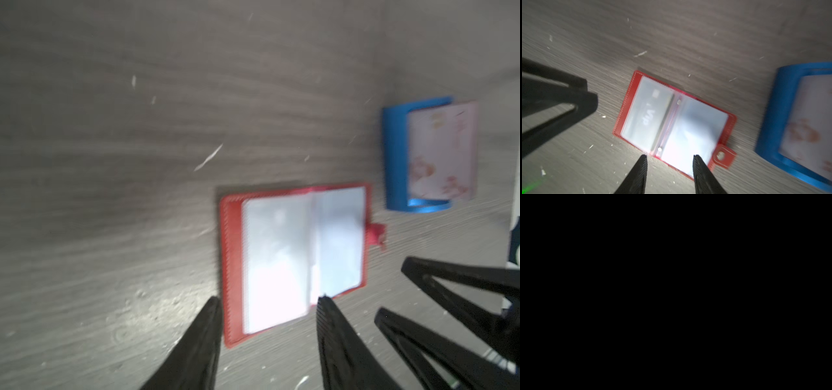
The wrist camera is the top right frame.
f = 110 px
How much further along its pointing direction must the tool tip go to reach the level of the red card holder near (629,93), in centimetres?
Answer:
The red card holder near (629,93) is 9.7cm ahead.
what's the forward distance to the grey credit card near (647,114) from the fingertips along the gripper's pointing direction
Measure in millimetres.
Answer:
Close to 78mm.
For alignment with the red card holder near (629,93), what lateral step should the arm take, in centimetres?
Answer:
Looks like 6.4cm left.
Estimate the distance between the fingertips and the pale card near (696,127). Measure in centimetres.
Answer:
Around 7.1cm, I'd say.
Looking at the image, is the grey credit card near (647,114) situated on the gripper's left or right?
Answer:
Left, judging by the image.
